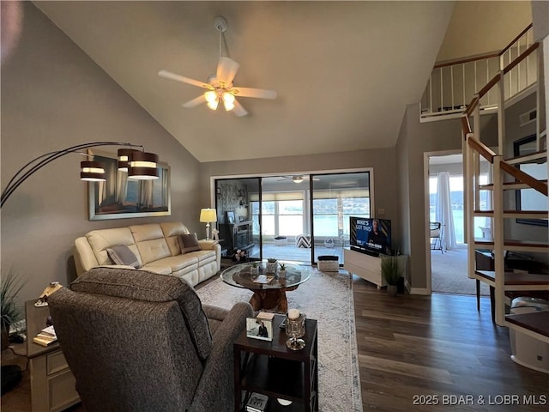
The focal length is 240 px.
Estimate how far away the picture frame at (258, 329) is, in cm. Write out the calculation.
Edges: (246, 329), (273, 329)
Actual size ≈ 15.1 cm
Size in the image = 273 − 246 = 27 px
Depth = focal length × actual size / size in the image = 240 × 15.1 / 27 = 134.2 cm
